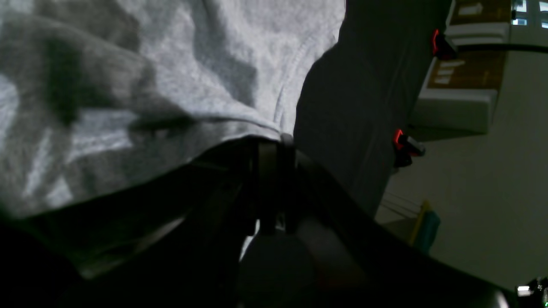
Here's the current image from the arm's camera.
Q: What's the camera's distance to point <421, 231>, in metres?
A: The camera is 1.366 metres from point <421, 231>.
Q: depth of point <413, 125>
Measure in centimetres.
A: It's roughly 220.1 centimetres from the lens.
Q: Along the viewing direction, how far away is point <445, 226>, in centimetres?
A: 184.2 centimetres, roughly.
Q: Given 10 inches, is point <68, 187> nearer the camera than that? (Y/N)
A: Y
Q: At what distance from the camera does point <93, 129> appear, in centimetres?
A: About 10.4 centimetres from the camera.
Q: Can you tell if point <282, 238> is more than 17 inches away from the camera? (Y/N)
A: N
